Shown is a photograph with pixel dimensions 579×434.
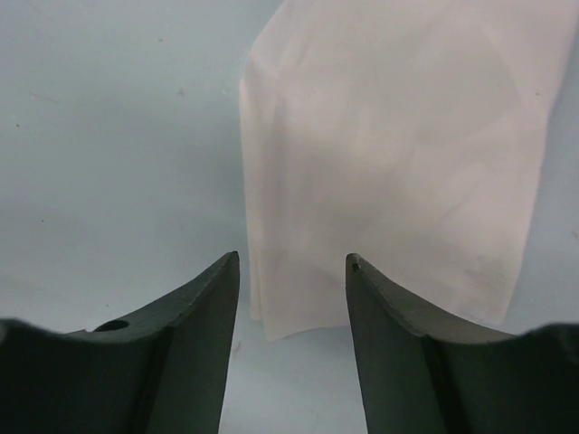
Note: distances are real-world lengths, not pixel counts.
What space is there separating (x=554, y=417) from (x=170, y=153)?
0.571ft

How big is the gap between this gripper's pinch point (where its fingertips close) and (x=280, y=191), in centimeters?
4.8

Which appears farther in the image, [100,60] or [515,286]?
[515,286]

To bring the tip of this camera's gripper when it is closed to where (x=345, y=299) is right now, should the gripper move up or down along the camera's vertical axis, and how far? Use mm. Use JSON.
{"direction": "down", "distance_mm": 30}

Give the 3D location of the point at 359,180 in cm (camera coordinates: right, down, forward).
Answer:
(3.5, -2.1, 18.9)

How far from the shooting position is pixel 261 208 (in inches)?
7.36

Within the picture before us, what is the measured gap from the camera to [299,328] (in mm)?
208

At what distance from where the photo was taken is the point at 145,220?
183mm

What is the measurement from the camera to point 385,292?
9.7 cm

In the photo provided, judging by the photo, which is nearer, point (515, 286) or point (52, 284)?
point (52, 284)

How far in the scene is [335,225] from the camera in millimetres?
194

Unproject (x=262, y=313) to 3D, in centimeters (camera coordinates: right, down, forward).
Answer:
(-1.8, 5.4, 20.3)

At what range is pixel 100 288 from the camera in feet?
0.621

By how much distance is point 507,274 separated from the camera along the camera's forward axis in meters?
0.216

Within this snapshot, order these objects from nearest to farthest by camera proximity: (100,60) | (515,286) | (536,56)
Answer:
(100,60), (536,56), (515,286)

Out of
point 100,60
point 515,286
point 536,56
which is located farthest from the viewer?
point 515,286

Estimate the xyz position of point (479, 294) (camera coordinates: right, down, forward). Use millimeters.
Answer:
(115, 46, 217)

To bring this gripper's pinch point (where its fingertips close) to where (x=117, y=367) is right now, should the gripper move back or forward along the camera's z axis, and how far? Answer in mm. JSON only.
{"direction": "back", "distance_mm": 100}

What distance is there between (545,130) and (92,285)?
0.262m

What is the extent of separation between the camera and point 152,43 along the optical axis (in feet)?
0.534

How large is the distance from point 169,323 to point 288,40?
144 mm

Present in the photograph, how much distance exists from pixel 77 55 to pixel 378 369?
0.180 meters

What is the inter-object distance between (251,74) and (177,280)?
0.114m

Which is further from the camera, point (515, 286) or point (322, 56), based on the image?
point (515, 286)

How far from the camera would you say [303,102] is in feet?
0.578

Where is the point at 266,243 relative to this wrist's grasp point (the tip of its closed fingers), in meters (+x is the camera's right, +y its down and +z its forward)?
(-0.014, -0.004, 0.043)

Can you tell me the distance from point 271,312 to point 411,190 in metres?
0.104
